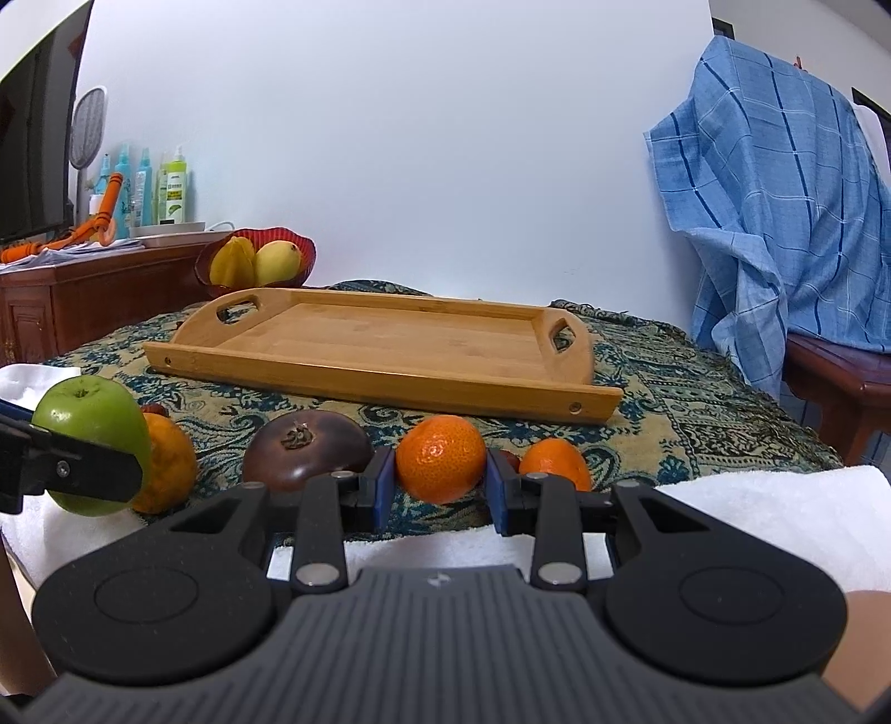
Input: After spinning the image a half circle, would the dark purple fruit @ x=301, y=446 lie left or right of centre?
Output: Right.
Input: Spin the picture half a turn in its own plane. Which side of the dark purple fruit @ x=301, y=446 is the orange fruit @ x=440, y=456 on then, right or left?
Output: Left.
